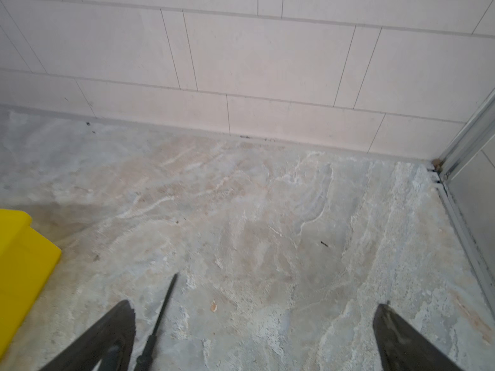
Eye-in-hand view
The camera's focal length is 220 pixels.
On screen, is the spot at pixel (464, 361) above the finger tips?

no

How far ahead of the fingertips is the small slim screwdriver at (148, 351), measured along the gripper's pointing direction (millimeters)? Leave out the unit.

71

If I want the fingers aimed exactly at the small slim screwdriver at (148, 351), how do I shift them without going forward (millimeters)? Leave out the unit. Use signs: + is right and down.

[-123, 158]

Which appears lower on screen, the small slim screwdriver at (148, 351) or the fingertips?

the small slim screwdriver at (148, 351)

